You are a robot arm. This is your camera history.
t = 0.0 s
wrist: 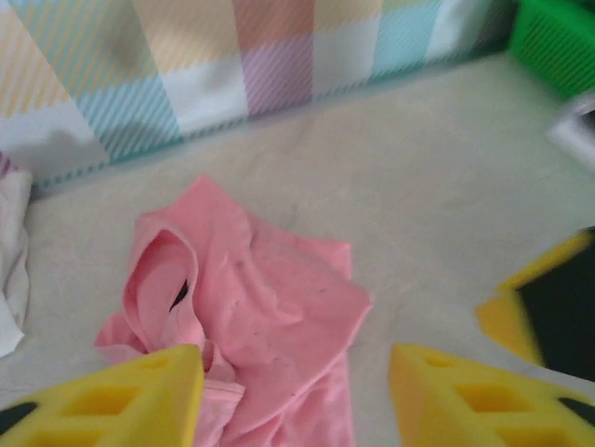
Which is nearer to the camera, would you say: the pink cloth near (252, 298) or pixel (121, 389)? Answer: Pixel (121, 389)
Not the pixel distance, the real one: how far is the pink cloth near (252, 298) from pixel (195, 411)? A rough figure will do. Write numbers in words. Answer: Nineteen centimetres
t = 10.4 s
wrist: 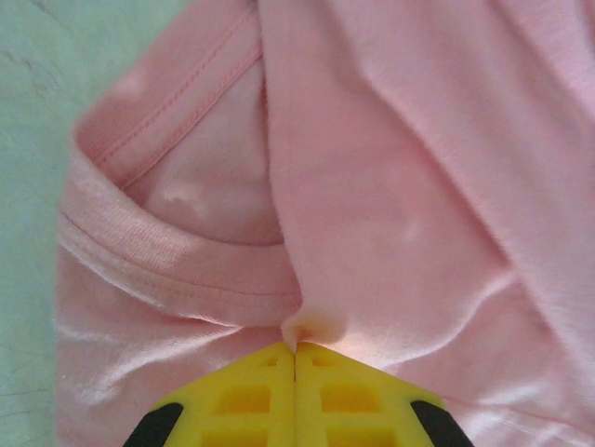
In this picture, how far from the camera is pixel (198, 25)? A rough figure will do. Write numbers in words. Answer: Ten centimetres
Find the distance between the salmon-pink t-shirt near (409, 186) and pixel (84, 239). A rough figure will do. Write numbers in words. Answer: Nine centimetres
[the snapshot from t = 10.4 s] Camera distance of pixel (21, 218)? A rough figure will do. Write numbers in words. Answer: Ten centimetres
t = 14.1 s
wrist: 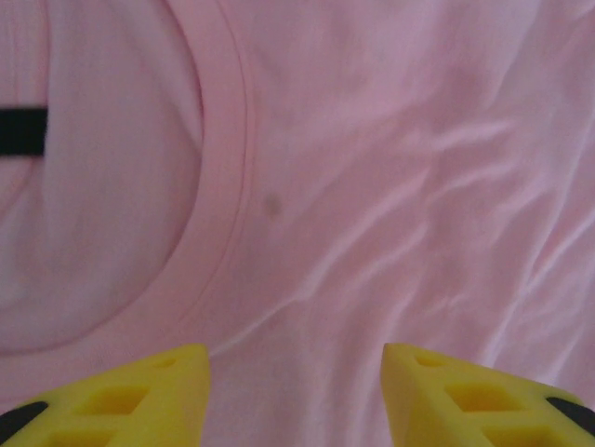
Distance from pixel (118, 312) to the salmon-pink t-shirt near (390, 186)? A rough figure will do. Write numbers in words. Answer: Eleven centimetres
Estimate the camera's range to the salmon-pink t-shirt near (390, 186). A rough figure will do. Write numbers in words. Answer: Fourteen centimetres
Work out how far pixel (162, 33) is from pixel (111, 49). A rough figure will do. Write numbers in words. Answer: Two centimetres
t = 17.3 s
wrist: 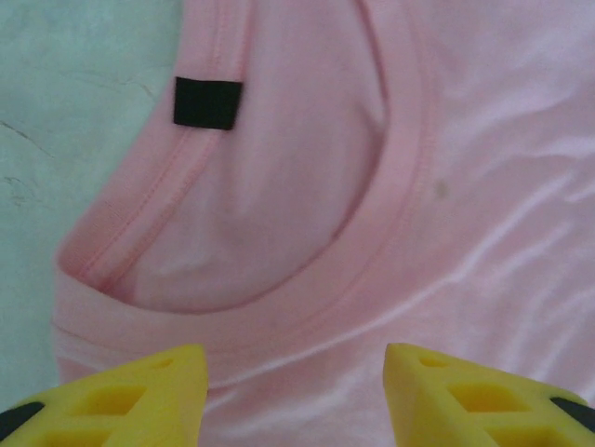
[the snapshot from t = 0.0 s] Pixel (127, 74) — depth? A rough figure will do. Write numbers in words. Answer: Thirty-six centimetres
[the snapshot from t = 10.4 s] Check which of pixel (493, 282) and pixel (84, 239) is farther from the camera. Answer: Pixel (493, 282)
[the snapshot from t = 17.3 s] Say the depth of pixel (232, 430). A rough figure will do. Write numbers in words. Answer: Thirteen centimetres
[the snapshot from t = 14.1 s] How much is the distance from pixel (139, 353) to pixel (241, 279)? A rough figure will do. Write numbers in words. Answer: Four centimetres
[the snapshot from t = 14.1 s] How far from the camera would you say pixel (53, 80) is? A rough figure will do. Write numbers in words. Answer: Twelve centimetres
